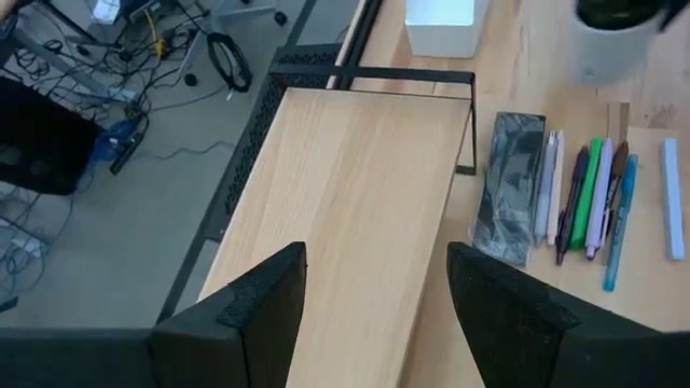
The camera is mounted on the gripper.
the point at (169, 184) depth (metres): 1.8
the point at (653, 172) depth (metres): 0.4
the point at (146, 154) depth (metres): 1.9
the point at (9, 263) depth (metres): 2.0
the point at (83, 230) depth (metres): 1.9
